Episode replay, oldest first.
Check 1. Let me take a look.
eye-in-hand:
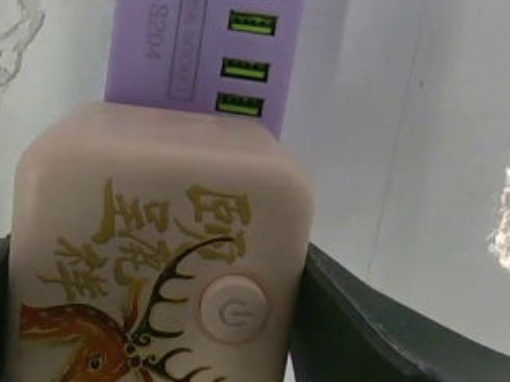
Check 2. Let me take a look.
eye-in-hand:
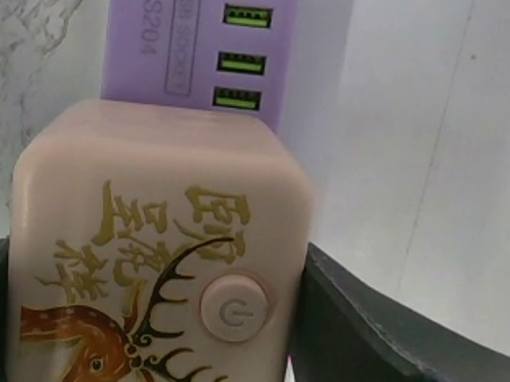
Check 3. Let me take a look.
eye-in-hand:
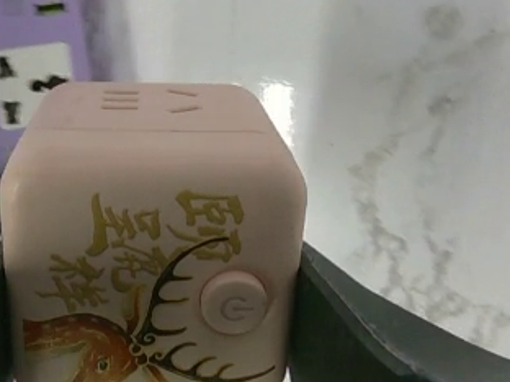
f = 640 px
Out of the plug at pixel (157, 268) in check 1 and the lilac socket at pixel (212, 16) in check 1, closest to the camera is the plug.
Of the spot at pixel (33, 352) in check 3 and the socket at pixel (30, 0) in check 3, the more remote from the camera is the socket at pixel (30, 0) in check 3.
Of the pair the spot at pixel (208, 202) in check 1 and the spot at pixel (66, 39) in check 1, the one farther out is the spot at pixel (66, 39) in check 1.
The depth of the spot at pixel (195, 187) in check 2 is 11.4 cm.
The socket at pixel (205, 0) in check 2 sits 16.7 cm from the camera.
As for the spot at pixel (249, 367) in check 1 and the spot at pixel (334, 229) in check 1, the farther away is the spot at pixel (334, 229) in check 1.
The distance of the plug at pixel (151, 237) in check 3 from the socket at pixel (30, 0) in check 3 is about 18.8 cm.
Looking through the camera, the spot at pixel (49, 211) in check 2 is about 11.3 cm away.
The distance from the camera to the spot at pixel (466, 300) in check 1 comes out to 20.1 cm.
